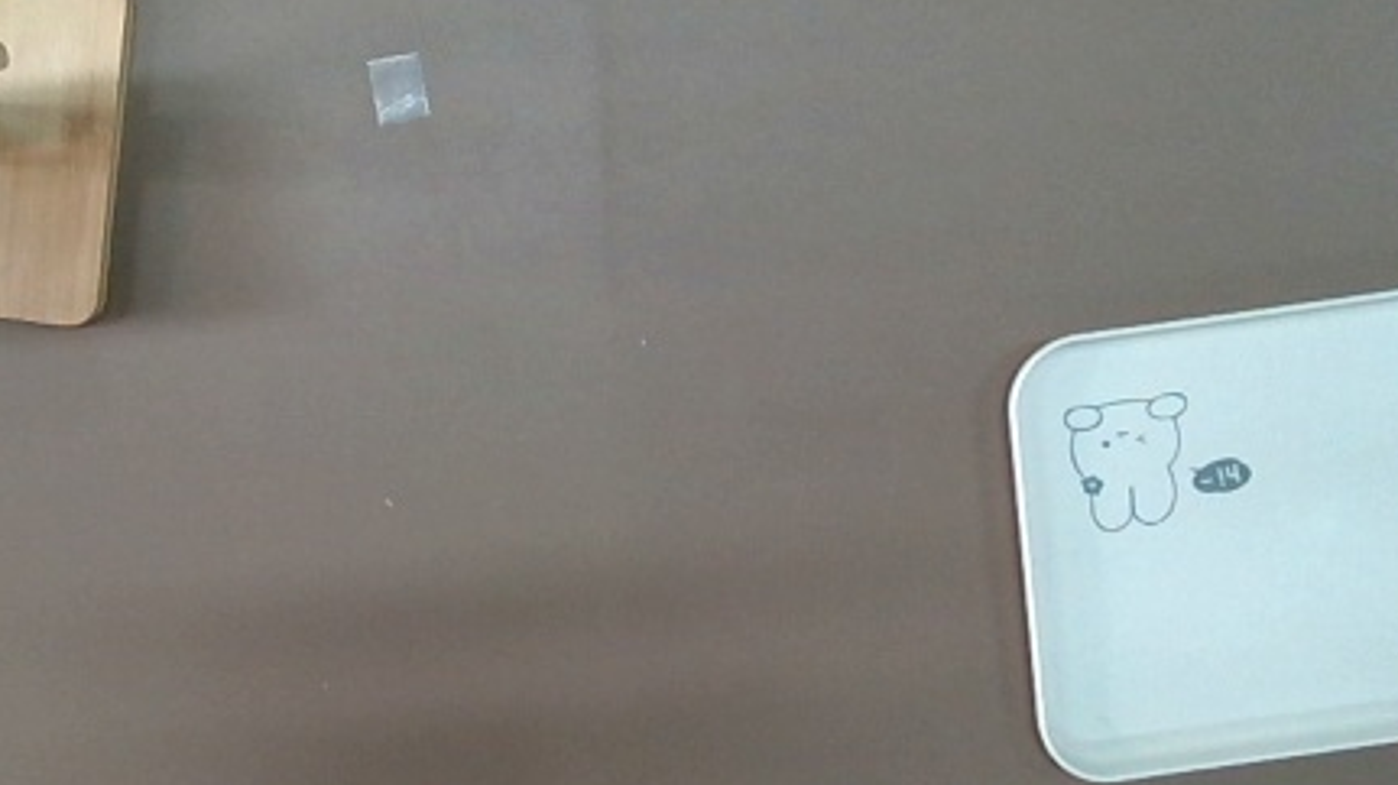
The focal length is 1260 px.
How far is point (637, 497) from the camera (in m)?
0.595
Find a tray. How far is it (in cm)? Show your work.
Position in the image: (1286, 504)
Endpoints: (1268, 312), (1328, 749)
Size in the image = √((1328 − 1268)² + (749 − 312)²) = 441 px
Actual size ≈ 21.5 cm
Depth = focal length × actual size ÷ size in the image = 1260 × 21.5 ÷ 441 = 61.4 cm
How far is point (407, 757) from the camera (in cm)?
60.7
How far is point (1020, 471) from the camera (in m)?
0.593
